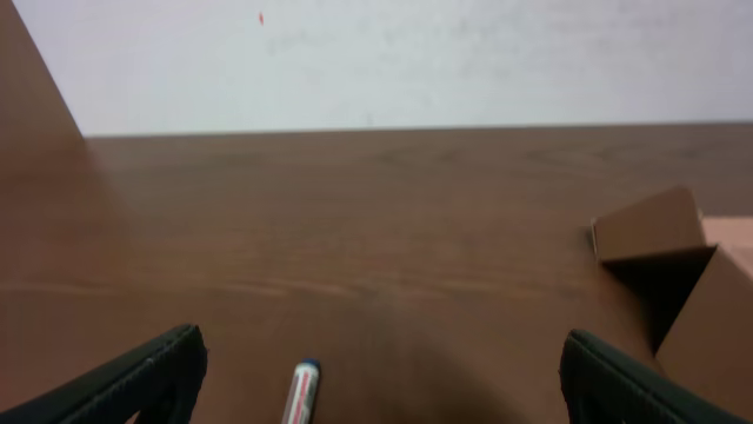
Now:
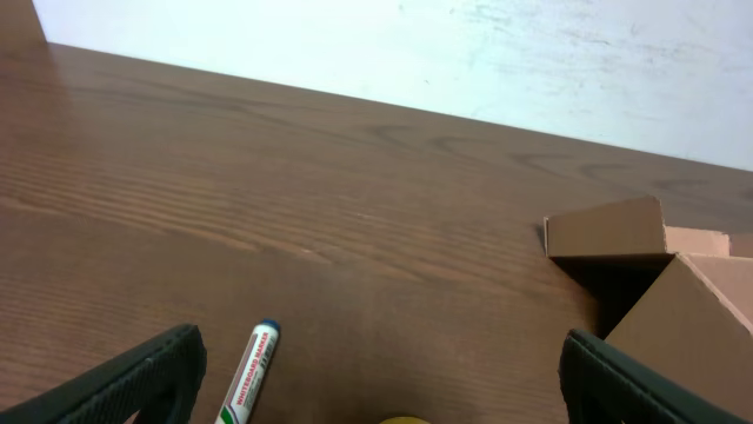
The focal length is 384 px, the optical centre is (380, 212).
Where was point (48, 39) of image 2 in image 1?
[84, 134]
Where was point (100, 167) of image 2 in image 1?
[141, 242]
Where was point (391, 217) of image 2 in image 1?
[412, 239]
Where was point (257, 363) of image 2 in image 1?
[301, 404]
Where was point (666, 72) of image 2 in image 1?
[668, 39]
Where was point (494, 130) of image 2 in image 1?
[504, 132]
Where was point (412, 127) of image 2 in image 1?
[421, 147]
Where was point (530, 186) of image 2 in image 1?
[548, 182]
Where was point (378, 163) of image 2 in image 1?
[393, 188]
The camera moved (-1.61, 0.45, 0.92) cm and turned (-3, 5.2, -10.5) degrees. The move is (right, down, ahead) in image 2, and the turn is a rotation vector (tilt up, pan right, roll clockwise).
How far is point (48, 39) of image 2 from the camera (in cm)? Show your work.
In image 1: (84, 134)
Lens distortion: small
Corrected for the turn = (84, 134) rotated by (3, -5.2, 10.5) degrees = (42, 44)
Disparity in x = 42 − 48 = -6 px, too small to triangulate
Depth by eye ≈ 58.6 cm
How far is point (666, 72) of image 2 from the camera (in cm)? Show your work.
In image 1: (668, 39)
Lens distortion: small
Corrected for the turn = (668, 39) rotated by (3, -5.2, 10.5) degrees = (649, 77)
Disparity in x = 649 − 666 = -17 px
Pixels from centre = 649 − 380 = 269 px
Depth = (focal length × move right − pixels from centre × move ahead) ÷ disparity = (384 × (-1.61) − 269 × 0.92) ÷ (-17) = (-618.24 − 247.48) ÷ (-17) = -865.72 ÷ (-17) = 50.9 cm
